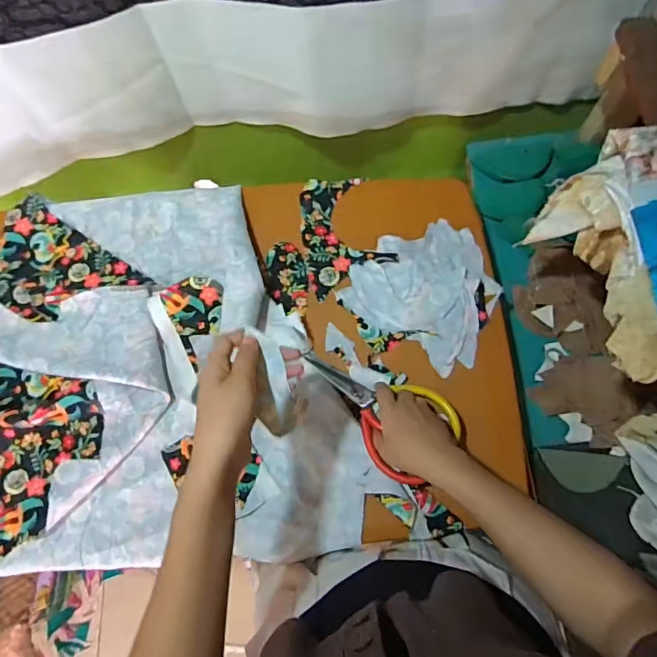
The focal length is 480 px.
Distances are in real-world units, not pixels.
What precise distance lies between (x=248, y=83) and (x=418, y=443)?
597 millimetres

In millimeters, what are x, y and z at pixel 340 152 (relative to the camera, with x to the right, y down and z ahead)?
(22, -325, 889)

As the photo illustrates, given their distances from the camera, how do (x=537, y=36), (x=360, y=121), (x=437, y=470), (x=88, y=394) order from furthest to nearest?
(x=360, y=121) → (x=537, y=36) → (x=88, y=394) → (x=437, y=470)

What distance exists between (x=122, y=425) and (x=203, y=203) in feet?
1.035

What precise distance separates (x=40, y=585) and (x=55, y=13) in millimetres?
1133

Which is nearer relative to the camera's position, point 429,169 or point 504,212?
point 504,212

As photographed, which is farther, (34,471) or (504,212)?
(504,212)

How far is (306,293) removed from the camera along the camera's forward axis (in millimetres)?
651

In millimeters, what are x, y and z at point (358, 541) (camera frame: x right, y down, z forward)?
(35, 245, 554)

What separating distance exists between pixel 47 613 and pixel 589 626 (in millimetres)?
1219

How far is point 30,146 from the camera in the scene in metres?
0.758

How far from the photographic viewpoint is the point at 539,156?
80.4 centimetres

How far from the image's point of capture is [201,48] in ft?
2.265

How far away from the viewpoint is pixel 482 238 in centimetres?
78.2

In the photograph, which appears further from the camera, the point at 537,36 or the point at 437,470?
the point at 537,36

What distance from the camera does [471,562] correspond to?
47.9cm

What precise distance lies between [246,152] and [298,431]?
2.011 feet

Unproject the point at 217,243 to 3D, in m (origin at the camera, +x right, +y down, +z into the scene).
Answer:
(-0.149, -0.114, 0.645)

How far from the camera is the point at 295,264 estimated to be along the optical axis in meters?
0.665

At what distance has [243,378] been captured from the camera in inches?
15.17

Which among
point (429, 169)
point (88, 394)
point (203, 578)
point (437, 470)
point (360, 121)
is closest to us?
point (203, 578)

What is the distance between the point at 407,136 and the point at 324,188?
0.869 ft

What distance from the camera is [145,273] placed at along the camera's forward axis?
2.173 feet
